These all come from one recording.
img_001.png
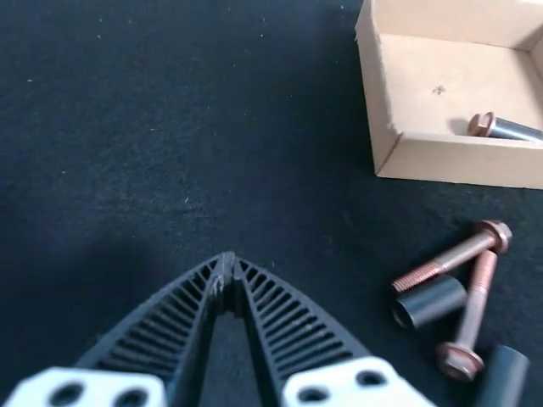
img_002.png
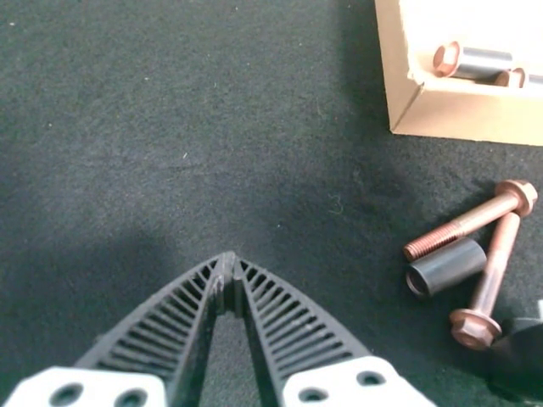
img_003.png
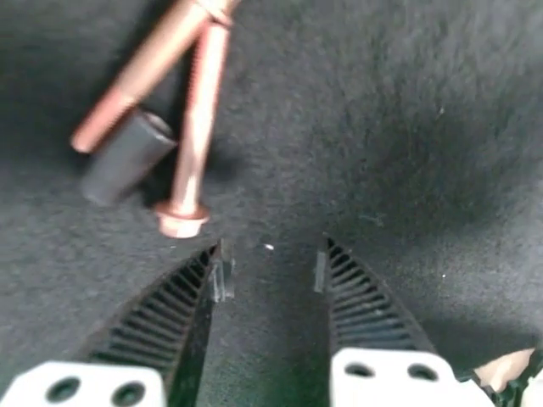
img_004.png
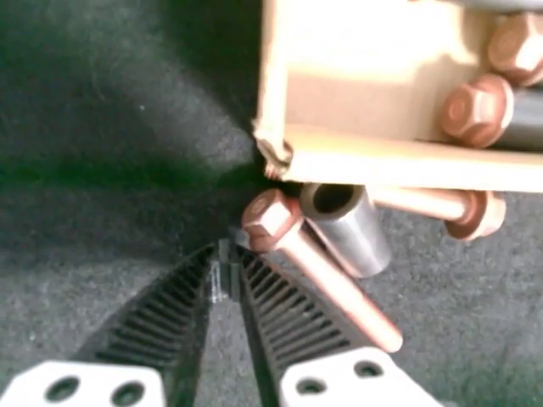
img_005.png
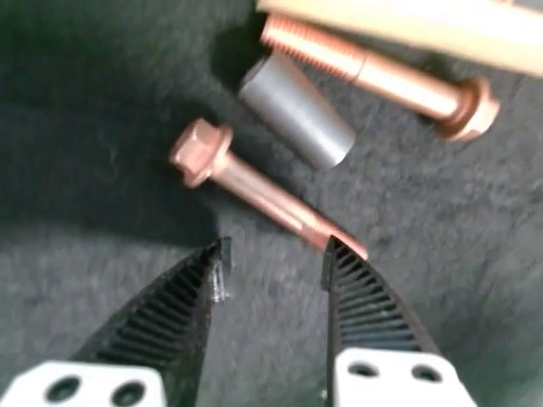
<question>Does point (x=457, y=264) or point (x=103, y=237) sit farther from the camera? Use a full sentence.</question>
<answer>Comparing point (x=103, y=237) and point (x=457, y=264), the more distant object is point (x=457, y=264).</answer>
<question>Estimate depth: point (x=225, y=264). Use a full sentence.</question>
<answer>The distance between the lens and point (x=225, y=264) is 0.121 m.</answer>
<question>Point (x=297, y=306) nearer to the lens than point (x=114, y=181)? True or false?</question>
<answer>False</answer>
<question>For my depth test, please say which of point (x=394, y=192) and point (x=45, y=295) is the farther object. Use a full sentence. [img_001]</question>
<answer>Of the two, point (x=394, y=192) and point (x=45, y=295), the farther is point (x=394, y=192).</answer>
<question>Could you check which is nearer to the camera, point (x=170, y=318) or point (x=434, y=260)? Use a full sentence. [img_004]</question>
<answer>Comparing point (x=170, y=318) with point (x=434, y=260), the nearer to the camera is point (x=170, y=318).</answer>
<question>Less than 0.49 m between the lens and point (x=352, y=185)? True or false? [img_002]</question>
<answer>True</answer>
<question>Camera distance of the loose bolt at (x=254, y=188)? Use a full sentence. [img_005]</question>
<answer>The loose bolt at (x=254, y=188) has a depth from the camera of 0.122 m.</answer>
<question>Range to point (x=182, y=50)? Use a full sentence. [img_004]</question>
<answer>Point (x=182, y=50) lies at roughly 0.112 m from the camera.</answer>
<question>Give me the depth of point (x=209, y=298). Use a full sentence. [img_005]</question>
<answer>The distance between the lens and point (x=209, y=298) is 0.109 m.</answer>
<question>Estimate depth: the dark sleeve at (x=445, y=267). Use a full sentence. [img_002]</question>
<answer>The z-distance from the camera to the dark sleeve at (x=445, y=267) is 0.169 m.</answer>
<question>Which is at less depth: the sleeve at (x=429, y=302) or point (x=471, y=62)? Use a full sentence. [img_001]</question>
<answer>The nearer to the camera, of the sleeve at (x=429, y=302) and point (x=471, y=62), is the sleeve at (x=429, y=302).</answer>
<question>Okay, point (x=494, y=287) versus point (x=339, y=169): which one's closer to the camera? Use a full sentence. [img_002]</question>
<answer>Between point (x=494, y=287) and point (x=339, y=169), the one closer to the camera is point (x=494, y=287).</answer>
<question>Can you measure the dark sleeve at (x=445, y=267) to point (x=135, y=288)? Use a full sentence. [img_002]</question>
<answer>The Euclidean distance from the dark sleeve at (x=445, y=267) to point (x=135, y=288) measures 0.137 m.</answer>
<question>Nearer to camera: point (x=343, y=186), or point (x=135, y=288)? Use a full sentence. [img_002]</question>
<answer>From the camera's viewpoint, the closer of point (x=343, y=186) and point (x=135, y=288) is point (x=135, y=288).</answer>
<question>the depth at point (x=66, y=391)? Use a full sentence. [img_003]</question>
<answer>The z-distance from the camera to point (x=66, y=391) is 0.071 m.</answer>
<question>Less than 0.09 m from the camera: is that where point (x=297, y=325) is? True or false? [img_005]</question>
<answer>False</answer>
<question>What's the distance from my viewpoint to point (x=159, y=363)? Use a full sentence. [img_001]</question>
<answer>The camera is separated from point (x=159, y=363) by 0.082 m.</answer>
